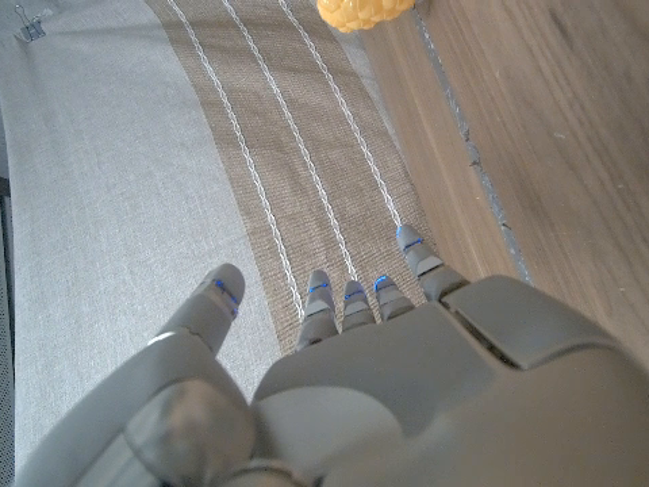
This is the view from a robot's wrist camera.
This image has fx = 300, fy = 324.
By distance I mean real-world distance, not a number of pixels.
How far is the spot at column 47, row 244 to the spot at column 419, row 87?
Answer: 741 mm
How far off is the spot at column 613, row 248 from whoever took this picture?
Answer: 142 mm
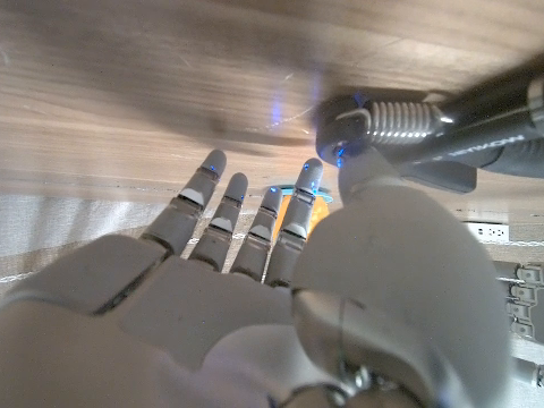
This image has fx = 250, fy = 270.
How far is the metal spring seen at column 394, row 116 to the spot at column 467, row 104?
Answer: 34 mm
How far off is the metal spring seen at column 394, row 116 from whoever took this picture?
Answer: 104 mm
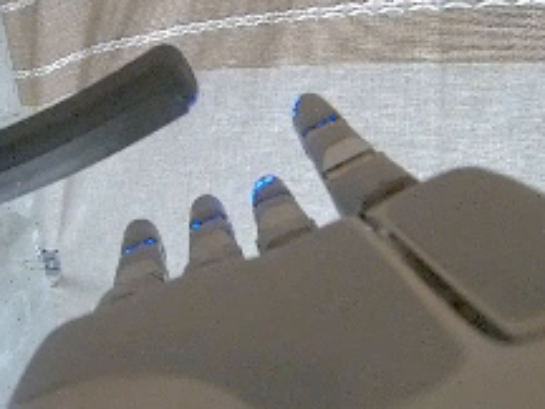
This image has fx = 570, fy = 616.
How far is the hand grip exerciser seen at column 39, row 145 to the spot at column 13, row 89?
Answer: 915 mm
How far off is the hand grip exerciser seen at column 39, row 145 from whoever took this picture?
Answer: 163 mm
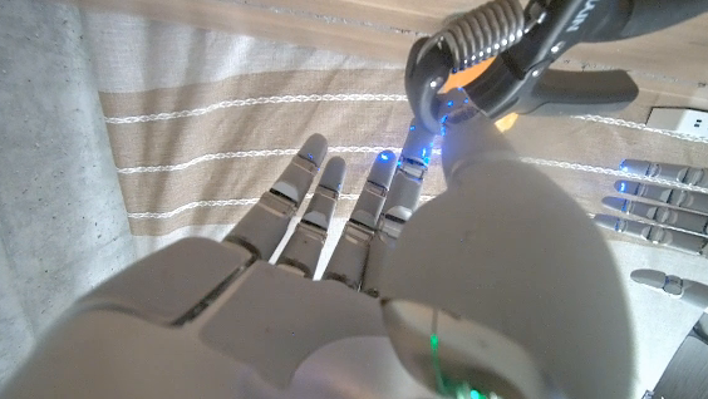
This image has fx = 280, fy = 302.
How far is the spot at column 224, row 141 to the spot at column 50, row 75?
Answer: 316 mm
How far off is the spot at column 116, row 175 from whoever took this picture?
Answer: 682 mm
